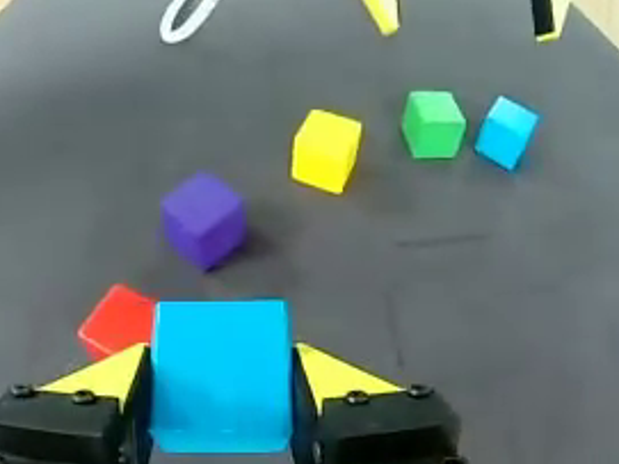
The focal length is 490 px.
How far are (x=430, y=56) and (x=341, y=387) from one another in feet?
1.149

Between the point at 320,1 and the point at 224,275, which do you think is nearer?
the point at 224,275

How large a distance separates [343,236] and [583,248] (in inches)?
5.93

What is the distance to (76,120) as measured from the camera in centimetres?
29.6

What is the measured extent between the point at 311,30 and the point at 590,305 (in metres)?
0.304

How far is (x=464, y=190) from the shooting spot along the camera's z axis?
0.283 meters

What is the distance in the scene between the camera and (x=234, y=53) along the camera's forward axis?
14.01 inches

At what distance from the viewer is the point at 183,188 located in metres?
0.226

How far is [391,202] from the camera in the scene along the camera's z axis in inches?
10.74

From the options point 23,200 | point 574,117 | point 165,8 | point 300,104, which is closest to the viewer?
point 23,200

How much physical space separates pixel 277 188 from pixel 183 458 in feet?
0.506

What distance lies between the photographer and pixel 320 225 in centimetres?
25.8

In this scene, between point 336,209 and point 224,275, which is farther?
point 336,209

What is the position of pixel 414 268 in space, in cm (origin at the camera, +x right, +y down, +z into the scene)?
(5.4, 1.9, 24.6)

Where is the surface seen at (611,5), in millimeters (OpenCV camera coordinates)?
(2042, -1361, 2449)

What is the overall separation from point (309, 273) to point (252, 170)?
0.252 feet

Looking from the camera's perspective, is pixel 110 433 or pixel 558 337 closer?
pixel 110 433

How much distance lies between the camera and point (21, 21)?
38.1 cm

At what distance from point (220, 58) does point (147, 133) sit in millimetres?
100

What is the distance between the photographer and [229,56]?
0.354 metres

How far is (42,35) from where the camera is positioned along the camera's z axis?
364 mm

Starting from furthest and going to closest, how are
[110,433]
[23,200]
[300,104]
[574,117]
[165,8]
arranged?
1. [165,8]
2. [574,117]
3. [300,104]
4. [23,200]
5. [110,433]

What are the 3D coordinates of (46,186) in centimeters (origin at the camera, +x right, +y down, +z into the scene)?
(-15.6, -2.5, 25.7)
